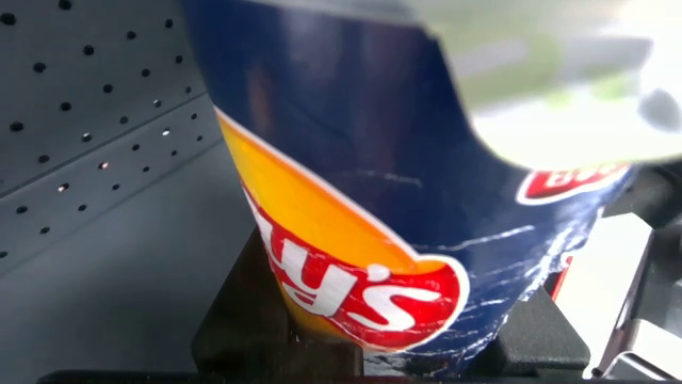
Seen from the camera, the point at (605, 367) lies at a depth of 40.3 centimetres.
